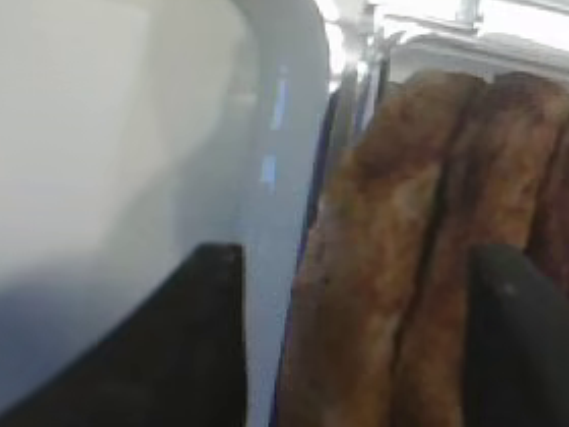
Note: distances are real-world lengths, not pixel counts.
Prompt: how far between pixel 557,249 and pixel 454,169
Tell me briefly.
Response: My estimate is 23 mm.

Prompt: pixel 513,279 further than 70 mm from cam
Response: Yes.

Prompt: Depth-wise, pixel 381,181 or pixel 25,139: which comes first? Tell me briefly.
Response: Pixel 381,181 sits closer.

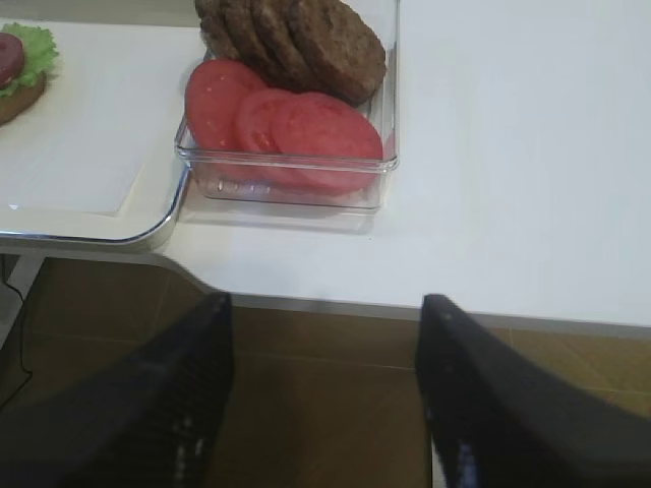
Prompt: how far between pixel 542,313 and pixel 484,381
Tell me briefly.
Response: My estimate is 235 mm.

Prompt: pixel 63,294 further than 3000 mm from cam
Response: No.

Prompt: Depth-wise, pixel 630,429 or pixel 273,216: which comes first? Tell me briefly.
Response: Pixel 630,429 sits closer.

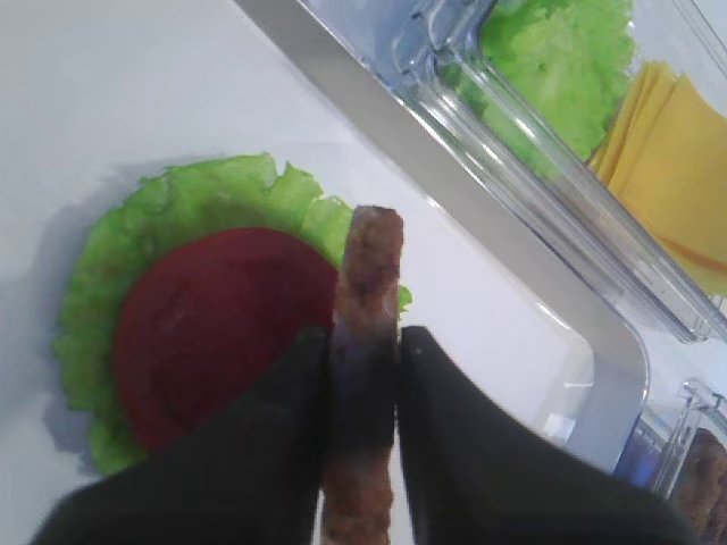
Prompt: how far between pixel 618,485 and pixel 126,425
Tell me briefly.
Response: My estimate is 149 mm.

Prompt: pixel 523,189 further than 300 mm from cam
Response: No.

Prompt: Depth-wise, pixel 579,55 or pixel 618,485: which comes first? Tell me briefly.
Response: Pixel 618,485 sits closer.

